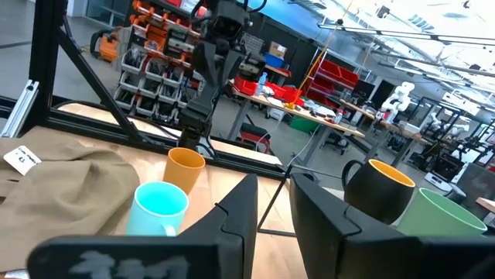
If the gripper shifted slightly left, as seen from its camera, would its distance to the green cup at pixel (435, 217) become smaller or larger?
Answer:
larger
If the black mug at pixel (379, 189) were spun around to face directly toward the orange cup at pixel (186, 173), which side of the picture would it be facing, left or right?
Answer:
left
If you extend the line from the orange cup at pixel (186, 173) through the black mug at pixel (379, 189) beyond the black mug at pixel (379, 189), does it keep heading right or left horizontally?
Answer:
right
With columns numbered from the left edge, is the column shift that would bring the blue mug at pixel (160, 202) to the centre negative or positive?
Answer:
positive
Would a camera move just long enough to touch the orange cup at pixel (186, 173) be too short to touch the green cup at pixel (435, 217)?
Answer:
no
